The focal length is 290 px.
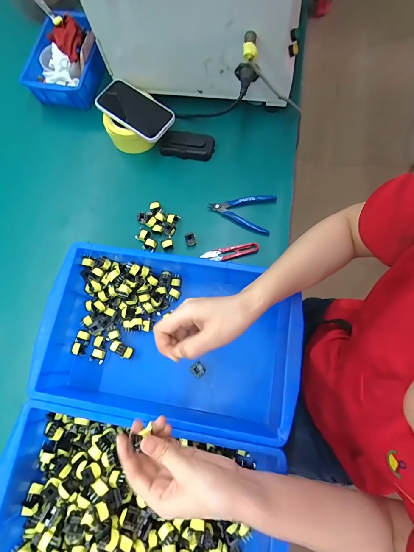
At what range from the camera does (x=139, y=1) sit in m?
0.41

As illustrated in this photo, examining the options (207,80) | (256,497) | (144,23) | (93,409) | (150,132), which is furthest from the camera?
(150,132)

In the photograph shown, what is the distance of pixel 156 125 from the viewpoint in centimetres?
59.3

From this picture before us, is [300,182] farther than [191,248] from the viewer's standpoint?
Yes

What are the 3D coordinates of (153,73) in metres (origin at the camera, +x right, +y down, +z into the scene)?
(-0.097, -0.369, 0.534)

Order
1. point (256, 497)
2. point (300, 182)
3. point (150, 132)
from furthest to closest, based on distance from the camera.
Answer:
point (300, 182)
point (150, 132)
point (256, 497)

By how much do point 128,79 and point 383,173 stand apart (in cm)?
124.0

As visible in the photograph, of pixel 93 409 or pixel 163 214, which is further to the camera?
pixel 163 214

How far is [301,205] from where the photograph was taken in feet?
4.91

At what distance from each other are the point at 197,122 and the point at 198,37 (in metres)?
0.14

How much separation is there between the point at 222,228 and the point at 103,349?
0.29m

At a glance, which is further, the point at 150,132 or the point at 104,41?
the point at 150,132

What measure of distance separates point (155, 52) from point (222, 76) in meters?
0.12

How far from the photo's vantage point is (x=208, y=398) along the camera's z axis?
46.0cm

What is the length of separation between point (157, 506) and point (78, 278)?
33.1cm

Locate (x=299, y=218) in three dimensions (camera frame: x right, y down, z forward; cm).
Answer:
(48.5, -30.2, 154.3)

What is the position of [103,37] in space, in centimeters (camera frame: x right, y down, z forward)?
(-16.6, -38.3, 47.1)

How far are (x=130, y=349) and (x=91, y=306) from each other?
96 millimetres

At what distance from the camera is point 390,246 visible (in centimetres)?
33.3

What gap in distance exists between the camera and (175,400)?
46.2cm

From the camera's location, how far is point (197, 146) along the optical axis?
1.809ft

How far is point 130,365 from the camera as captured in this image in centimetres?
48.1

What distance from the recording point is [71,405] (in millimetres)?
393
